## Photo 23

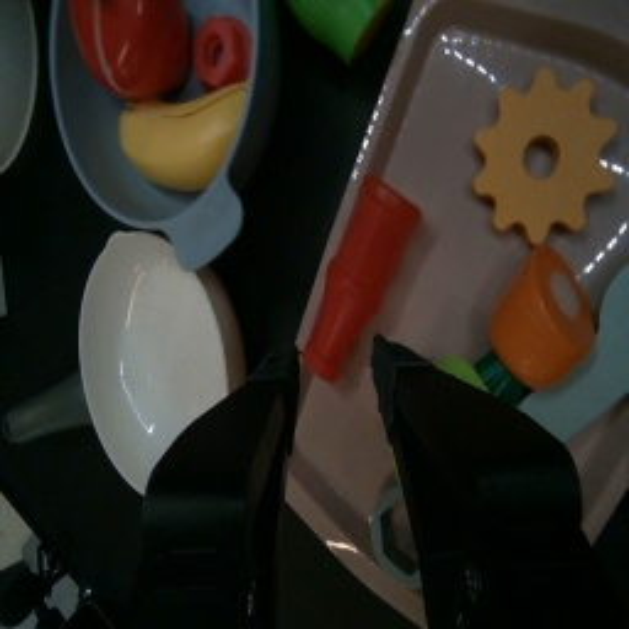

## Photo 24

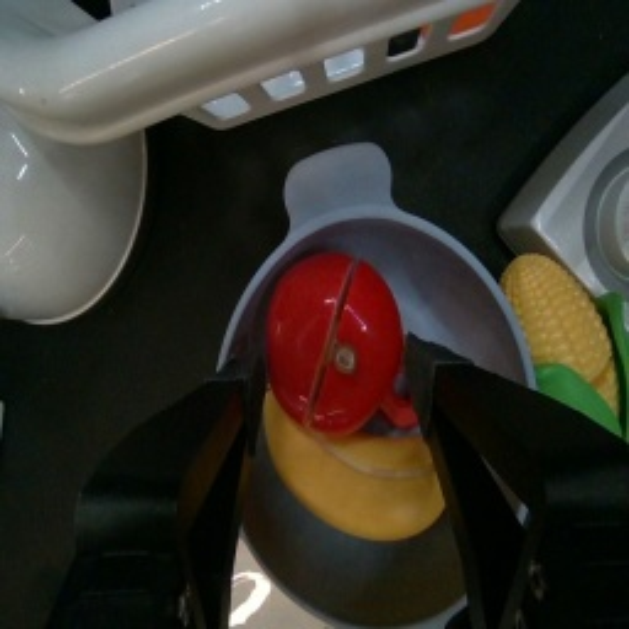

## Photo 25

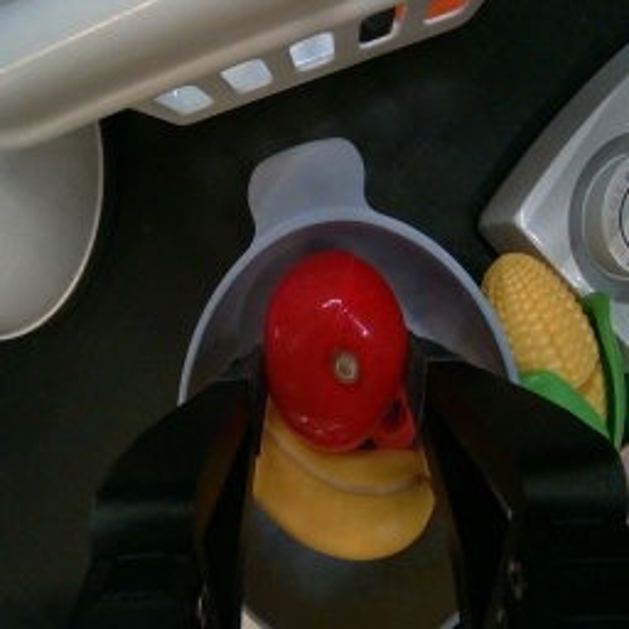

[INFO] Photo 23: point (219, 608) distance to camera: 0.06 m
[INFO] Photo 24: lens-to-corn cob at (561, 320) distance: 0.14 m
